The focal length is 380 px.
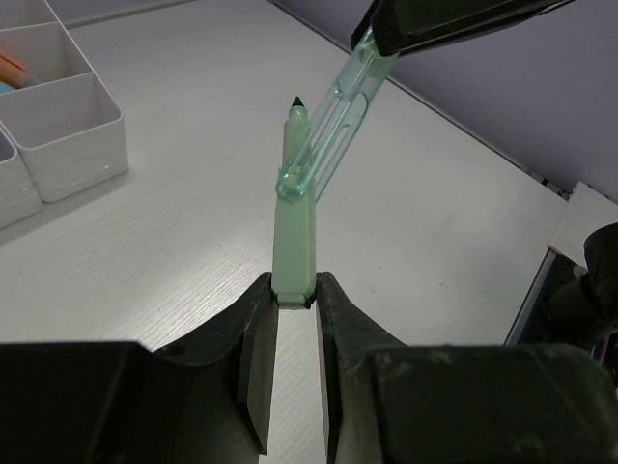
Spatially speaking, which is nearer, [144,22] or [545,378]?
[545,378]

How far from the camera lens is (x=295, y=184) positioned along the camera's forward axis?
134 millimetres

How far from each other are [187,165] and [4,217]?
178 mm

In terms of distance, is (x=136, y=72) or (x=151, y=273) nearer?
(x=151, y=273)

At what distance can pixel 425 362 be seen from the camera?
0.034 m

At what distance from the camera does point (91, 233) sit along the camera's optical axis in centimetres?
35.8

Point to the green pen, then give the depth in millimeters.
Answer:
[293, 242], 129 millimeters

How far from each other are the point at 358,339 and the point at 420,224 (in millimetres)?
411

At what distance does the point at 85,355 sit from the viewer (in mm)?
35

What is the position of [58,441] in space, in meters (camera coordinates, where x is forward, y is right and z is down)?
(0.030, -0.020, 0.016)

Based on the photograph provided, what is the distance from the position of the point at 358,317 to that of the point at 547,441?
2.58 inches

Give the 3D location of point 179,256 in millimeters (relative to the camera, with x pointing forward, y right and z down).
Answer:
(366, -129, 19)

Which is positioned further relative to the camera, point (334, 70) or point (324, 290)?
point (334, 70)

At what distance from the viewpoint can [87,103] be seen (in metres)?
0.368

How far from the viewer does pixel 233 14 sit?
0.652 meters

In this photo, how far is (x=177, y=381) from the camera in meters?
0.039

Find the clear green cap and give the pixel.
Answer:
(343, 106)

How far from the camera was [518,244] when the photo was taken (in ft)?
1.617

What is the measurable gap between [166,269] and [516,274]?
0.403 m
